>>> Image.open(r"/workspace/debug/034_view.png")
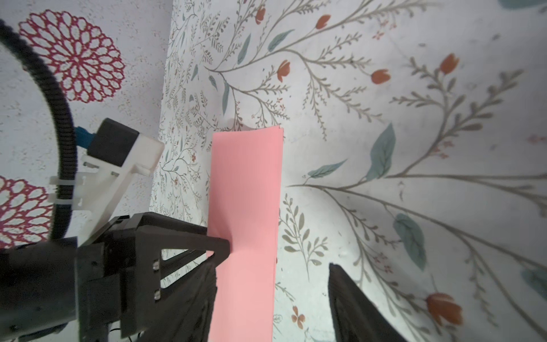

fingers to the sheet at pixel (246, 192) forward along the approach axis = 9.1 cm
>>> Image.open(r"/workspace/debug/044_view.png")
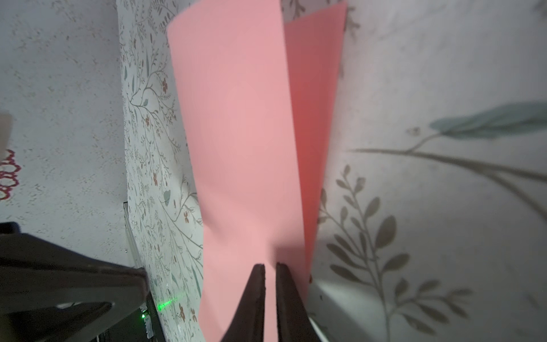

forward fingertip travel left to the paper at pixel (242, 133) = 3.4 cm
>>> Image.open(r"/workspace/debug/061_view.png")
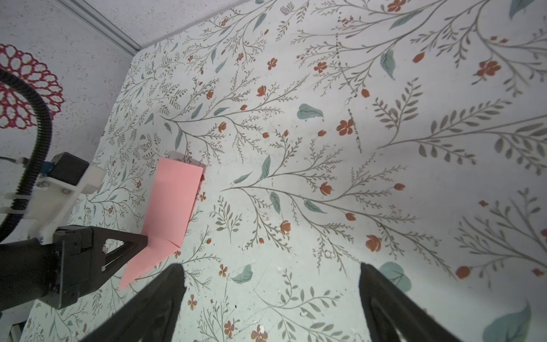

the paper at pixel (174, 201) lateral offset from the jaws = 14.2 cm left
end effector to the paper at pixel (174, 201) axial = 17.2 cm
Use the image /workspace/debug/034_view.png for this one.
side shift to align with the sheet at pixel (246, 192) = 2.3 cm left
